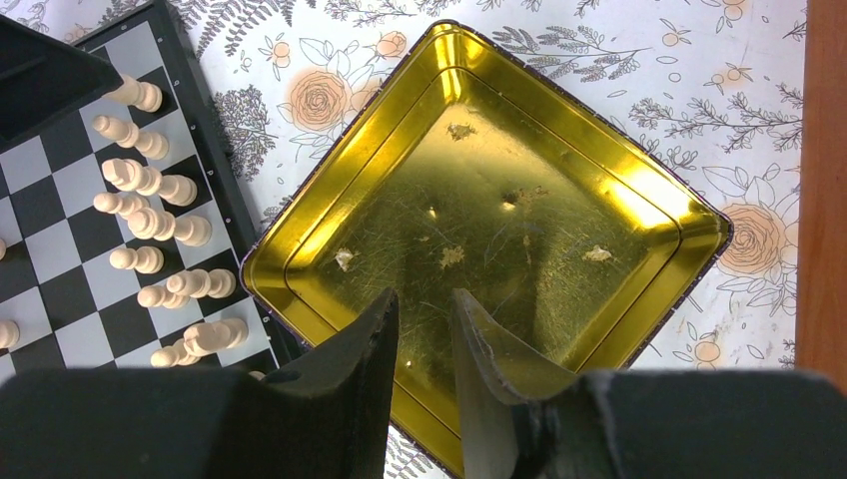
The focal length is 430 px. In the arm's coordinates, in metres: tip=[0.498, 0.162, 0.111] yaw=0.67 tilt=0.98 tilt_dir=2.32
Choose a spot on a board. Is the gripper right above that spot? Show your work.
Board: pixel (69, 301)
Going straight down, the gripper lands at: (449, 293)
Offset right in the image ≈ -0.235 m
Offset up in the image ≈ -0.004 m
Image right, in the arm's axes = (cos(yaw), sin(yaw)) = (cos(0.67), sin(0.67)) = (0.784, 0.621)
Image up, in the arm's axes = (-sin(yaw), cos(yaw)) = (-0.621, 0.784)
Move = offset right × image right + offset up × image up = -0.235 × (0.784, 0.621) + (-0.004) × (-0.621, 0.784) = (-0.182, -0.149) m
Target = tip + move = (0.498, 0.162) + (-0.182, -0.149) = (0.316, 0.013) m
Distance to move = √((-0.182)² + (-0.149)²) = 0.235 m
Lined up (within 0.02 m)? 0.235 ≥ 0.02, so no
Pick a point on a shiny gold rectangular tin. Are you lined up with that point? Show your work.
Shiny gold rectangular tin: pixel (480, 192)
Going straight down, the gripper lands at: (449, 293)
Offset right in the image ≈ 0.019 m
Offset up in the image ≈ 0.058 m
Image right, in the arm's axes = (cos(yaw), sin(yaw)) = (cos(0.67), sin(0.67)) = (0.784, 0.621)
Image up, in the arm's axes = (-sin(yaw), cos(yaw)) = (-0.621, 0.784)
Move = offset right × image right + offset up × image up = 0.019 × (0.784, 0.621) + 0.058 × (-0.621, 0.784) = (-0.021, 0.057) m
Target = tip + move = (0.498, 0.162) + (-0.021, 0.057) = (0.477, 0.219) m
Distance to move = √((-0.021)² + 0.057²) = 0.061 m
Lined up (within 0.02 m)? 0.061 ≥ 0.02, so no
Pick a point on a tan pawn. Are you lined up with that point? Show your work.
Tan pawn: pixel (113, 204)
Going straight down, the gripper lands at: (449, 293)
Offset right in the image ≈ -0.185 m
Offset up in the image ≈ 0.051 m
Image right, in the arm's axes = (cos(yaw), sin(yaw)) = (cos(0.67), sin(0.67)) = (0.784, 0.621)
Image up, in the arm's axes = (-sin(yaw), cos(yaw)) = (-0.621, 0.784)
Move = offset right × image right + offset up × image up = -0.185 × (0.784, 0.621) + 0.051 × (-0.621, 0.784) = (-0.177, -0.075) m
Target = tip + move = (0.498, 0.162) + (-0.177, -0.075) = (0.321, 0.087) m
Distance to move = √((-0.177)² + (-0.075)²) = 0.192 m
Lined up (within 0.02 m)? 0.192 ≥ 0.02, so no
